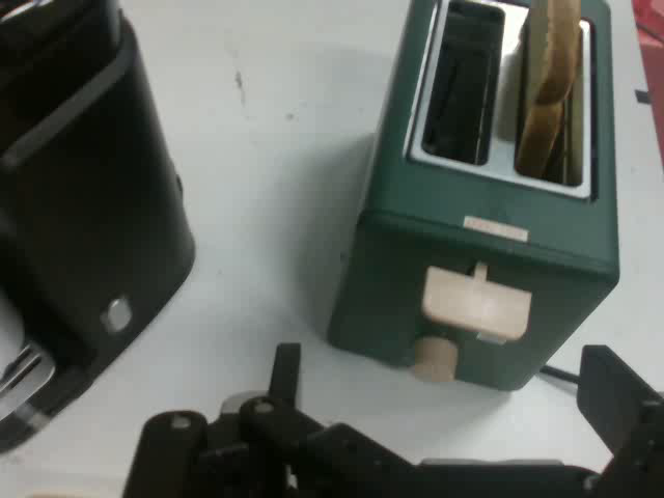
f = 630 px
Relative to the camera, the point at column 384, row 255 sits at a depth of 32cm.
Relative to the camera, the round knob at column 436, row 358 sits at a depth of 37cm.
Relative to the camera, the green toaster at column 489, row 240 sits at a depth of 30cm.
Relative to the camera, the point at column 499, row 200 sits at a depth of 31cm.
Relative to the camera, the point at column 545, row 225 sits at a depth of 30cm.
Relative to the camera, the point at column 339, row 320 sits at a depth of 39cm.
